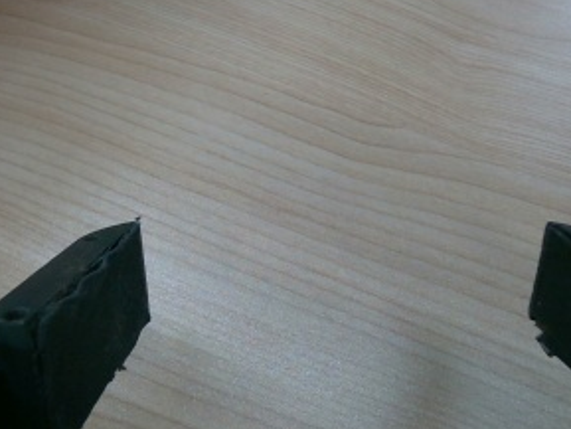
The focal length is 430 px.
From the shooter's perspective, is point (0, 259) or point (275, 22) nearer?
point (0, 259)

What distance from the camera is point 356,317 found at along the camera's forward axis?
0.426 ft

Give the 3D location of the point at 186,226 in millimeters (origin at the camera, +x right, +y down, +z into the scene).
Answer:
(-32, 4, 142)

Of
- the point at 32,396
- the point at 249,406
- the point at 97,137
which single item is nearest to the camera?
the point at 32,396

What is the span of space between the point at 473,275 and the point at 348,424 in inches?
2.43

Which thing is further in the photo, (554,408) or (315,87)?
(315,87)

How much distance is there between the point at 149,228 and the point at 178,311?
0.03 m

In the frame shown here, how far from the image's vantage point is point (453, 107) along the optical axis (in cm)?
17.2

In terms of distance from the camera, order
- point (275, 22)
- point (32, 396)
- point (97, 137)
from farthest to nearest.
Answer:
1. point (275, 22)
2. point (97, 137)
3. point (32, 396)

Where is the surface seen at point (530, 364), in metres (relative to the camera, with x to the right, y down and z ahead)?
(0.073, 0.045, 0.125)

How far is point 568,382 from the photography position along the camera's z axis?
123 mm

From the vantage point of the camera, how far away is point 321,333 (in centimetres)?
12.7

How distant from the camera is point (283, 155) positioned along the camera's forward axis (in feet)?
0.52

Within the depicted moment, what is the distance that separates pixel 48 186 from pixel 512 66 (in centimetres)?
19.2

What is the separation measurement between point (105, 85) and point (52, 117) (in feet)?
0.07

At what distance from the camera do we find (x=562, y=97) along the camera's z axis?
17.7 cm

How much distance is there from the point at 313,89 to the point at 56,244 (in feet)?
0.35

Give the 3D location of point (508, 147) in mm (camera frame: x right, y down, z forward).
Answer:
(87, -26, 164)

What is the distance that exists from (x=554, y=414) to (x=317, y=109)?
0.13 meters

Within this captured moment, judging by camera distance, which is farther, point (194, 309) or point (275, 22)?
point (275, 22)

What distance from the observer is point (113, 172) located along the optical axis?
15.0 centimetres

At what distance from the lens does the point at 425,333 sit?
129 millimetres

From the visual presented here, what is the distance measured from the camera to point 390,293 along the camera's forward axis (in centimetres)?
13.4
